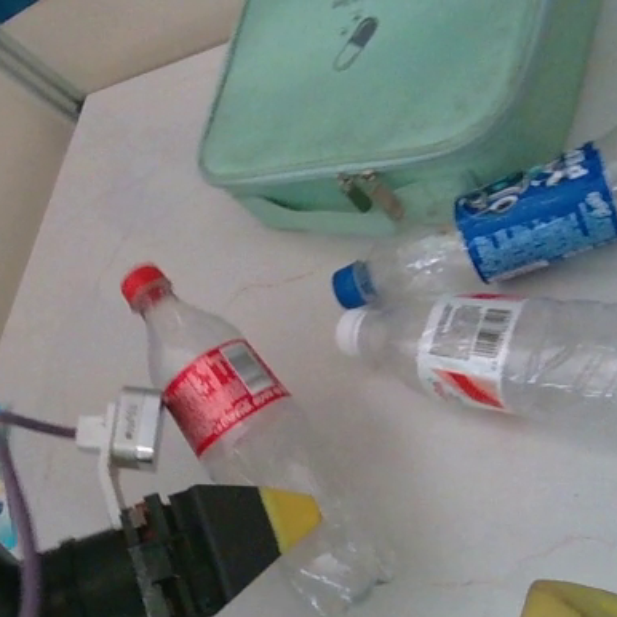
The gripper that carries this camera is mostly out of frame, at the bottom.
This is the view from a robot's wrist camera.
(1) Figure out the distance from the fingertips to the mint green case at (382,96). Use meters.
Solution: 0.387 m
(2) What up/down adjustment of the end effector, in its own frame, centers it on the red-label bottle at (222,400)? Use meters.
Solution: down by 0.089 m
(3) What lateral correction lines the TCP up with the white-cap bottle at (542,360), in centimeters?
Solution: right by 15.9 cm
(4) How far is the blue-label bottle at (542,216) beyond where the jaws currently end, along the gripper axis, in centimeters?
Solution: 27.8 cm
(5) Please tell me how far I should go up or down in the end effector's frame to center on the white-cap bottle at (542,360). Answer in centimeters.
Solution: down by 5.8 cm
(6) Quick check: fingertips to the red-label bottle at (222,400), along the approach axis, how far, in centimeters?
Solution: 23.1 cm
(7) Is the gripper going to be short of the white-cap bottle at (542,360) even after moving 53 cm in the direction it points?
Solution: no
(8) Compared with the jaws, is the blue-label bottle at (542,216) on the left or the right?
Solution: right
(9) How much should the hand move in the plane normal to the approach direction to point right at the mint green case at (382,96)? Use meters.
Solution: right by 0.099 m; up by 0.057 m
